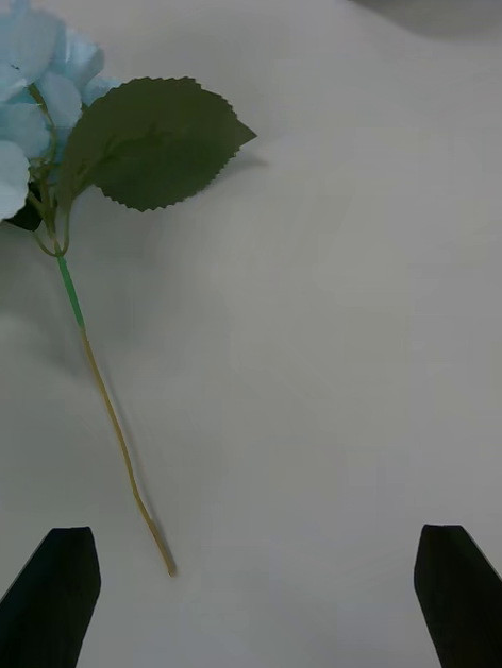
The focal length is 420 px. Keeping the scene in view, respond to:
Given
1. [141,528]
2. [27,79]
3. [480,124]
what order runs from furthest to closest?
[141,528], [480,124], [27,79]

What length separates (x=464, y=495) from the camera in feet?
0.72

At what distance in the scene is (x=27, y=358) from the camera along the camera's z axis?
263 millimetres

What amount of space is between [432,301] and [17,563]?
301 millimetres

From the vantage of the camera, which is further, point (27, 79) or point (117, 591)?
point (117, 591)

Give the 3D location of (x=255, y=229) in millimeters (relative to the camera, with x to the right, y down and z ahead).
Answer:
(3, -59, 235)

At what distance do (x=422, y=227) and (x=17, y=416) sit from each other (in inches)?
10.54

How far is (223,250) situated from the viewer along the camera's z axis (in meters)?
0.24

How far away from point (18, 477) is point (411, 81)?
0.33 meters

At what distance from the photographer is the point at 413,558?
0.22 m

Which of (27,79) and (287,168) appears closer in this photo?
(27,79)

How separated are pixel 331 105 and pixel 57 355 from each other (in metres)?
0.22

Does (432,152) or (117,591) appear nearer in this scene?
(432,152)

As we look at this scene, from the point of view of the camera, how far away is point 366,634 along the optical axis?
22.9 centimetres

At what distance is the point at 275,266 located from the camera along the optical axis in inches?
9.21

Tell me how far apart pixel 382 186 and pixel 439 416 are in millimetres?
126

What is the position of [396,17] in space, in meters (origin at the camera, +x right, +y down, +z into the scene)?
(0.077, -0.168, 0.220)

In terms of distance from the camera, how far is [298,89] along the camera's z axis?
23.0 centimetres

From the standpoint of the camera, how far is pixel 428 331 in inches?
8.66

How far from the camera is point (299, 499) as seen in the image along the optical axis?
0.768 ft

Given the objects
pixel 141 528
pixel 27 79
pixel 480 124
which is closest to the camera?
pixel 27 79

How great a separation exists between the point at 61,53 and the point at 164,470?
0.22 m

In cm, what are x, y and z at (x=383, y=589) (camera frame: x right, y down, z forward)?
(7.2, 14.0, 22.7)
